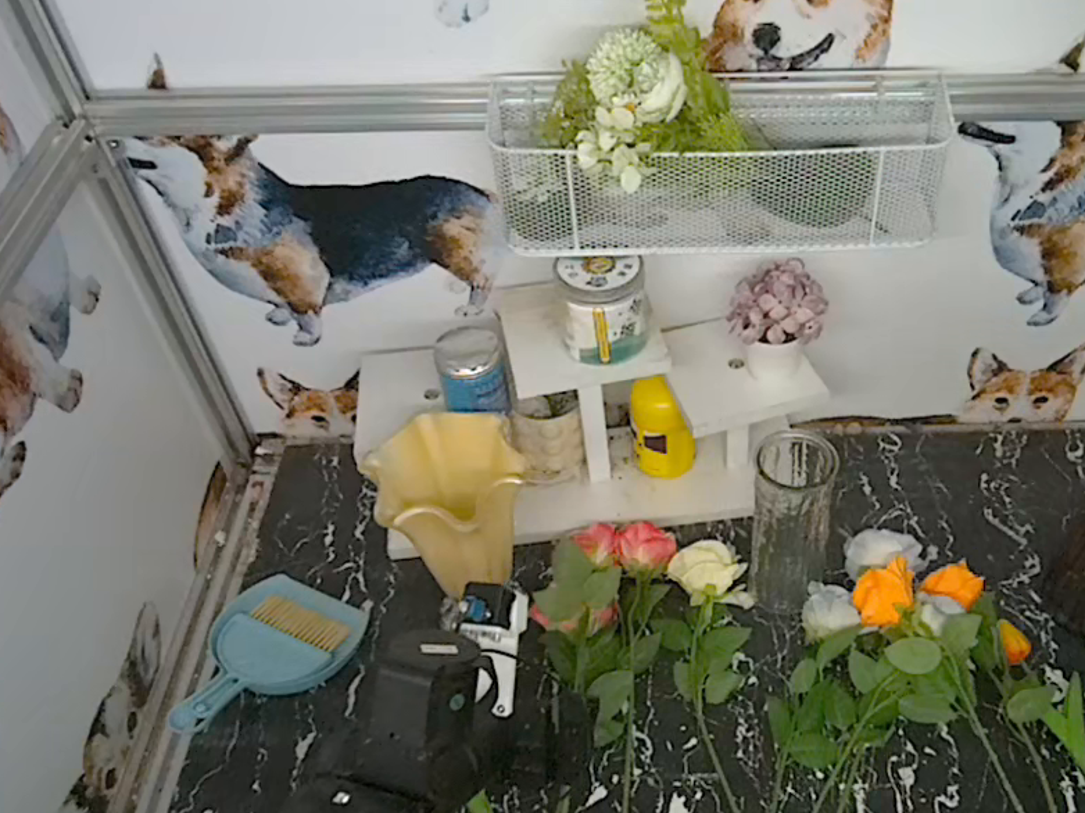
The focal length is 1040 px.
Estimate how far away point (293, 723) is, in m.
1.006
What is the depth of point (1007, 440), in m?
1.245
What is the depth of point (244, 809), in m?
0.944
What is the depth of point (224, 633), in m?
1.043
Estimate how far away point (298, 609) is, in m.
1.076
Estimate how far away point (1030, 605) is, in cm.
108.4
